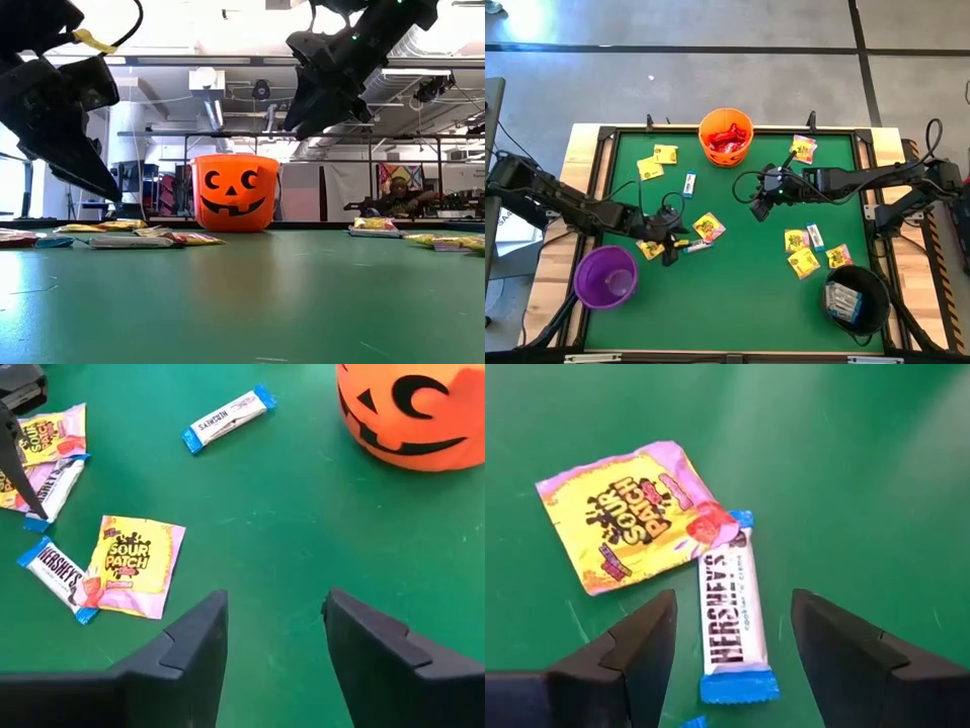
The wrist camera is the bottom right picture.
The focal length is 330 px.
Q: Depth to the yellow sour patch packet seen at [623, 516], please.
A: approx. 6 inches
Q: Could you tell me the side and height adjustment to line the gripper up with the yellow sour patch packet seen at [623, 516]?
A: left: 2 inches / up: 1 inch
